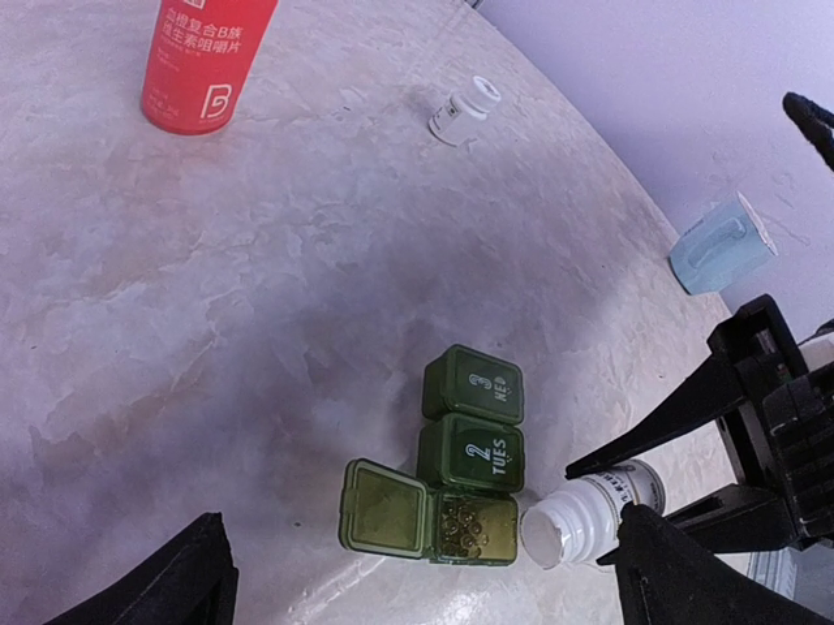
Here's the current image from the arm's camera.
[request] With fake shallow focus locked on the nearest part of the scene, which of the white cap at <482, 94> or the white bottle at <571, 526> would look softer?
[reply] the white cap
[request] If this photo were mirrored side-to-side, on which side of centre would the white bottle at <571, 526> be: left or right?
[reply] left
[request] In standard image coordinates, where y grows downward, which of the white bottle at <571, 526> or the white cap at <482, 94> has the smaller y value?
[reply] the white cap
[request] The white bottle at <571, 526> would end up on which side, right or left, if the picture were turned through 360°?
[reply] right
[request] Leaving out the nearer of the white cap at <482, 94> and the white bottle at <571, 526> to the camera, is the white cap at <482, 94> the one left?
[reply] yes
